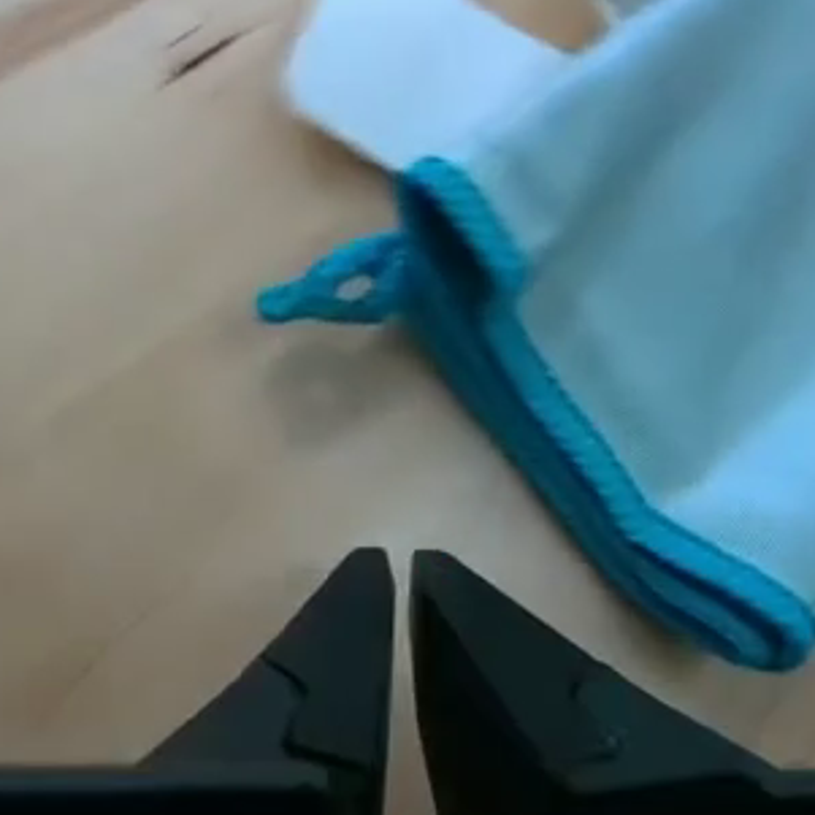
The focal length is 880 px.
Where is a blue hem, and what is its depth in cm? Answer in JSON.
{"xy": [710, 594], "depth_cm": 11.6}
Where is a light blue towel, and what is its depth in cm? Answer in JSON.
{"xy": [735, 272], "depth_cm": 13.1}
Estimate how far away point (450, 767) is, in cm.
8.4
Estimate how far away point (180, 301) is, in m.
0.120
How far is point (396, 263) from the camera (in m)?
0.116
